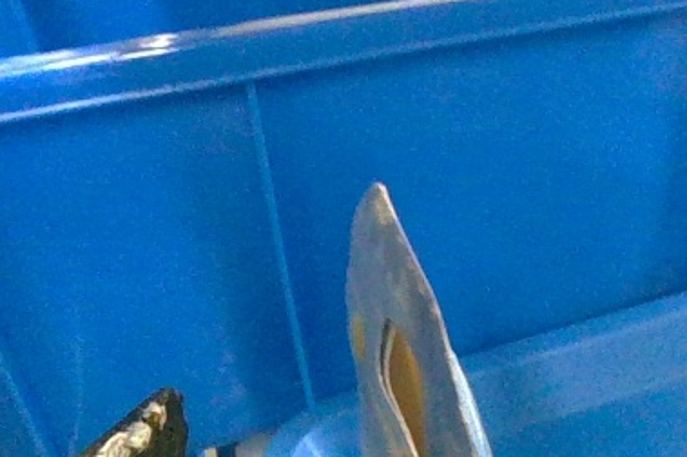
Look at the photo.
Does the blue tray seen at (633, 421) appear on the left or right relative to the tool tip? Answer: Right.
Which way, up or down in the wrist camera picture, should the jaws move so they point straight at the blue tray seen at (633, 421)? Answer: Down.
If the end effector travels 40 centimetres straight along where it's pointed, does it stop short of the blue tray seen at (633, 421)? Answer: No.
